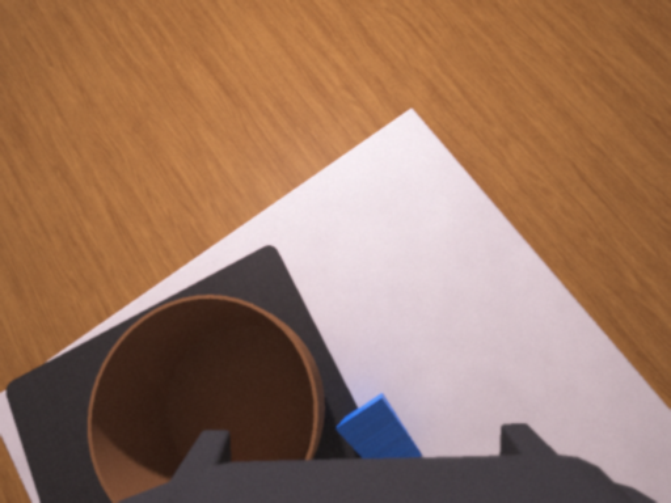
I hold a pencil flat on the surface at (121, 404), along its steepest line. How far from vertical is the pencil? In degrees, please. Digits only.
3
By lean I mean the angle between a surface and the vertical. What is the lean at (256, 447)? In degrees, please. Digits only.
90
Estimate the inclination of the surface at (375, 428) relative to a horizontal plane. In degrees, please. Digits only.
54
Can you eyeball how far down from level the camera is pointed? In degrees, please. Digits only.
75
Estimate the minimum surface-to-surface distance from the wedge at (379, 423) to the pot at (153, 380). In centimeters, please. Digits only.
1.2
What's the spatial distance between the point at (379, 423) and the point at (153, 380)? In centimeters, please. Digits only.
21.4
